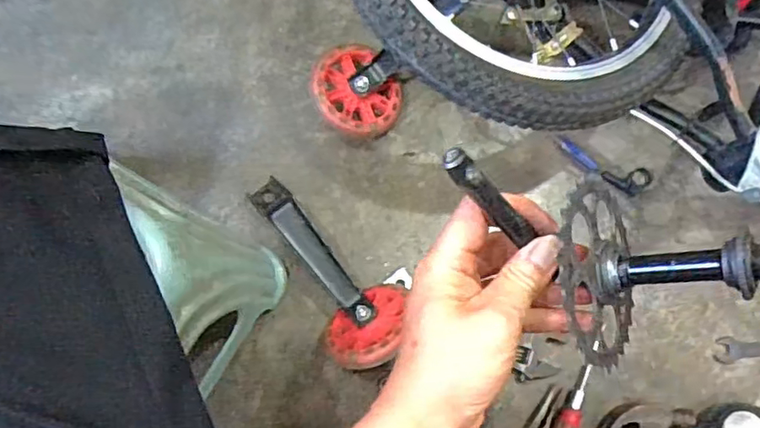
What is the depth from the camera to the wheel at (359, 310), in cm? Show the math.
Opposite edges: (273, 177), (372, 369)
Physical size across the line of sight ≈ 22.7 cm
Apparent size = √((372 − 273)² + (369 − 177)²) = 216 px
Focal length ≈ 580 px
Depth = focal length × physical size ÷ apparent size = 580 × 22.7 ÷ 216 = 61.0 cm
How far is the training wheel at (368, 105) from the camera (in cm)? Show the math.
Opposite edges: (358, 44), (358, 139)
Physical size across the line of sight ≈ 10.6 cm
Apparent size = 139 − 44 = 95 px
Depth = focal length × physical size ÷ apparent size = 580 × 10.6 ÷ 95 = 64.7 cm
